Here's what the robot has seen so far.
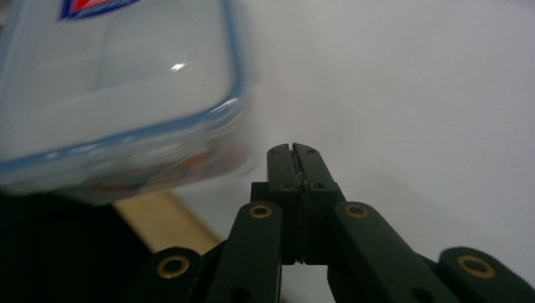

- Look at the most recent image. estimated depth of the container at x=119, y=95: 199 millimetres
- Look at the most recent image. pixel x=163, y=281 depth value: 52 millimetres
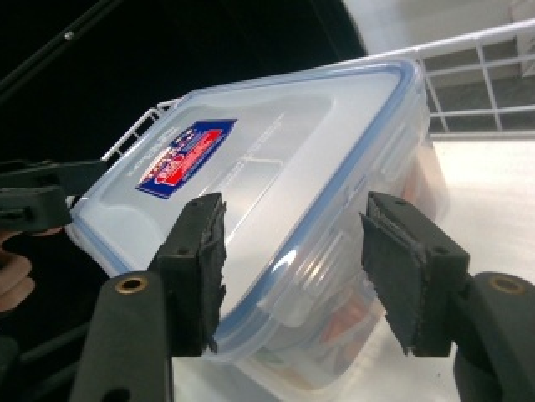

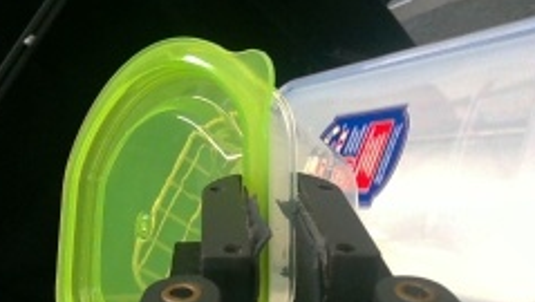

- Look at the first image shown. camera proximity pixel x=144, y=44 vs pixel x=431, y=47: pixel x=431, y=47
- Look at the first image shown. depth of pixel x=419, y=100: 172 millimetres
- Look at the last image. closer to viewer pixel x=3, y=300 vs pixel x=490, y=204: pixel x=490, y=204
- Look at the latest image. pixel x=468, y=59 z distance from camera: 211 millimetres
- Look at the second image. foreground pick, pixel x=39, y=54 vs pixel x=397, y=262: pixel x=397, y=262
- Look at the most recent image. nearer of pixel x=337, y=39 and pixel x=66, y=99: pixel x=66, y=99
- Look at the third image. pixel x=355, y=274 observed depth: 80 millimetres
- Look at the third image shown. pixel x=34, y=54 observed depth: 1130 millimetres
